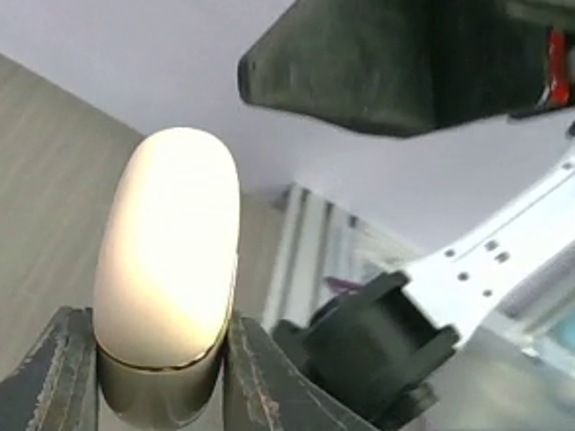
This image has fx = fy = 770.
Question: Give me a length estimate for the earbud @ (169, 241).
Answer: At its longest, the earbud @ (169, 241) measures roughly 5.3 centimetres.

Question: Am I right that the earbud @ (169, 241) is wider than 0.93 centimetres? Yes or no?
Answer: yes

